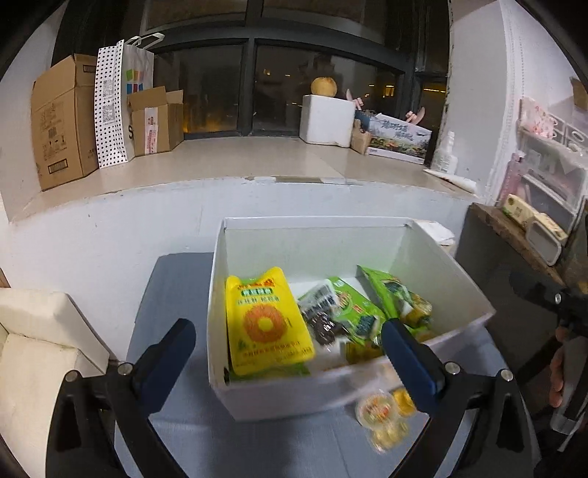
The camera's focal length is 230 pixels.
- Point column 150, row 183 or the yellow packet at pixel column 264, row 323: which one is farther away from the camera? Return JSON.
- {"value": "point column 150, row 183"}
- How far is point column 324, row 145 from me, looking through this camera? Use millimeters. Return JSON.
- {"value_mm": 727}
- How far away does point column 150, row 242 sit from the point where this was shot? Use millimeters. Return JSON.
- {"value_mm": 394}
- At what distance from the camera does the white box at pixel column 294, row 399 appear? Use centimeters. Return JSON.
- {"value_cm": 14.6}
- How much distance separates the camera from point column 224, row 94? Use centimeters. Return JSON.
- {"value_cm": 68.7}
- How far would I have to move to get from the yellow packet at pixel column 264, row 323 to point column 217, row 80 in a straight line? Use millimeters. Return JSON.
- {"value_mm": 879}
